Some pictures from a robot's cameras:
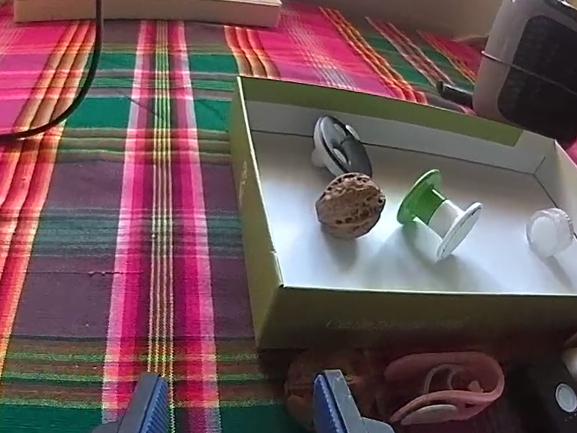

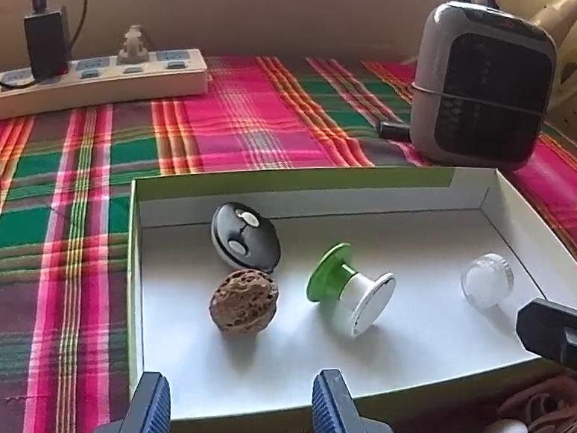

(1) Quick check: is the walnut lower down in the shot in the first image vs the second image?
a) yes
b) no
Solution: b
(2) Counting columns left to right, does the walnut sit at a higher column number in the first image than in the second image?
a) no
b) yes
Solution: b
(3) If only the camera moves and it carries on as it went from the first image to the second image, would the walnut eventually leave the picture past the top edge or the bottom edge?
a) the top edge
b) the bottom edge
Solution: b
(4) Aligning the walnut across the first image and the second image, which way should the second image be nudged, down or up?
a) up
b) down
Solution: a
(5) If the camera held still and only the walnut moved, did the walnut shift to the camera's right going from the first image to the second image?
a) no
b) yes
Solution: a
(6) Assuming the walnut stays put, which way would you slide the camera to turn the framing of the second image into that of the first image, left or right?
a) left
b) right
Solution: a
